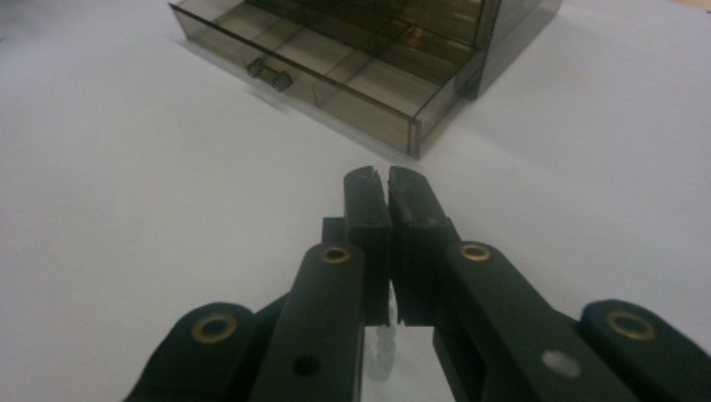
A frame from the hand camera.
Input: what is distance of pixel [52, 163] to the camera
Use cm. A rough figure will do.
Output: Roughly 23 cm
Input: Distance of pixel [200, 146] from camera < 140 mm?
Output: Nope
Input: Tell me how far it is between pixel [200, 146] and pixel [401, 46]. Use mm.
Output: Roughly 150 mm
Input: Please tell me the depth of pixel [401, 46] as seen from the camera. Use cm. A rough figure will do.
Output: Roughly 25 cm
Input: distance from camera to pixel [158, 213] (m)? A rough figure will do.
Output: Roughly 0.20 m
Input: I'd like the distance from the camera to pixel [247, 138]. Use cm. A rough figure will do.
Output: Roughly 23 cm
